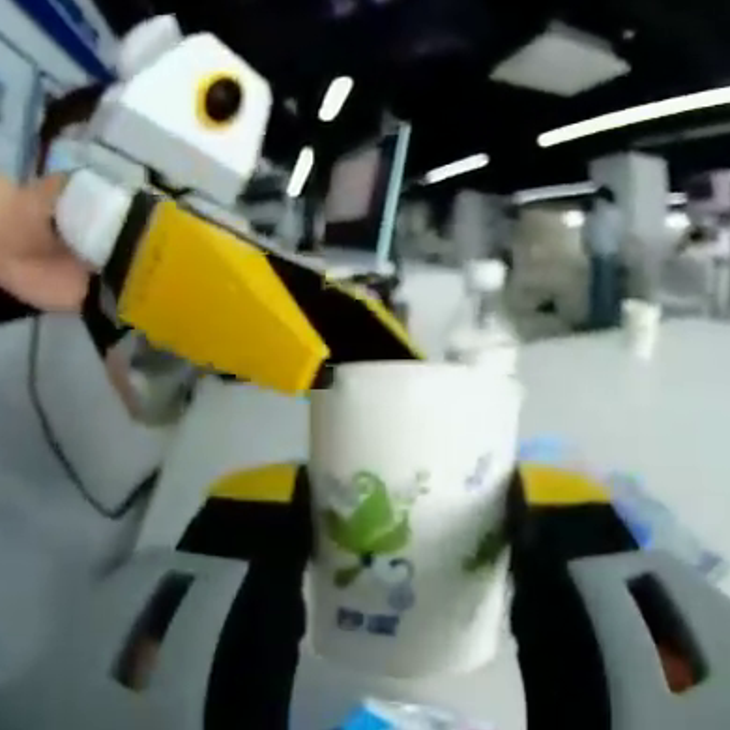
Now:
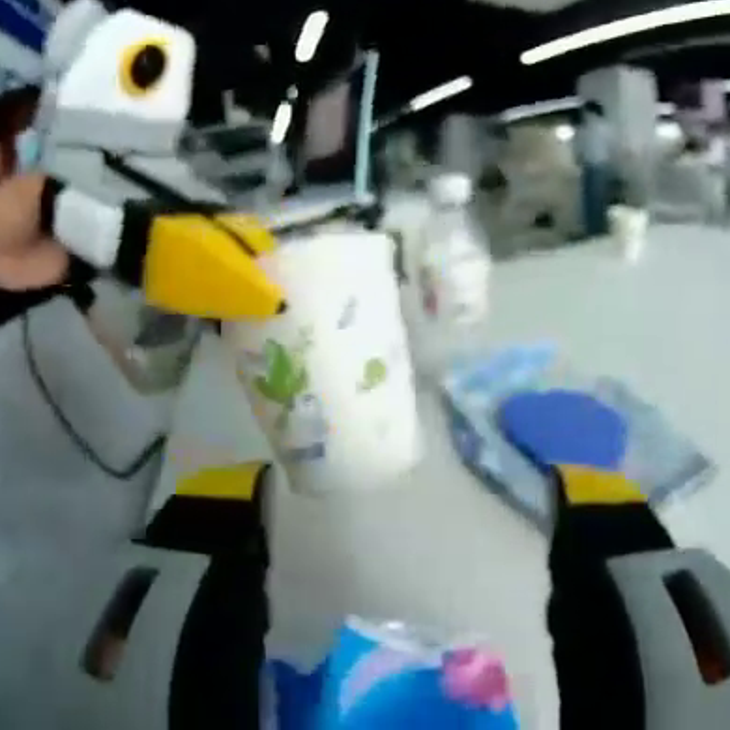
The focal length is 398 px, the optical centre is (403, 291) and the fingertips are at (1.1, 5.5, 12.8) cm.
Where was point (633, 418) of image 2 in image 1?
[646, 515]
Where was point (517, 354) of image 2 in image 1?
[534, 442]
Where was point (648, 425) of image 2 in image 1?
[662, 523]
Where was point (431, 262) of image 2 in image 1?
[461, 343]
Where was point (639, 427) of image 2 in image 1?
[653, 524]
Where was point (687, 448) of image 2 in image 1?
[700, 545]
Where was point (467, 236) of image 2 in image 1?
[498, 322]
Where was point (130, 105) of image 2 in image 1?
[201, 136]
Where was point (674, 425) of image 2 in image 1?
[687, 525]
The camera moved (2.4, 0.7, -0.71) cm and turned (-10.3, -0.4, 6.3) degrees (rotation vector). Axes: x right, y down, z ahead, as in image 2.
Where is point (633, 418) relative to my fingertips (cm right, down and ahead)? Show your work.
Same point in image 1: (646, 515)
Lens distortion: too large to triangulate
Estimated depth ~ 23.3 cm
Right of the camera ~ 16.0 cm
Down from the camera ~ 8.8 cm
From the fingertips = (right, down, depth) - fingertips = (16.0, 8.8, 23.3) - (1.1, 5.5, 12.8) = (14.9, 3.3, 10.5) cm
Between the fingers? no
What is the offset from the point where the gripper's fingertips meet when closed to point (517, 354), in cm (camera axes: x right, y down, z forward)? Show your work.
Same point in image 1: (534, 442)
Lens distortion: too large to triangulate
Estimated depth ~ 32.9 cm
Right of the camera ~ 9.8 cm
Down from the camera ~ 5.4 cm
From the fingertips = (right, down, depth) - fingertips = (9.8, 5.4, 32.9) - (1.1, 5.5, 12.8) = (8.7, -0.1, 20.1) cm
Between the fingers? no
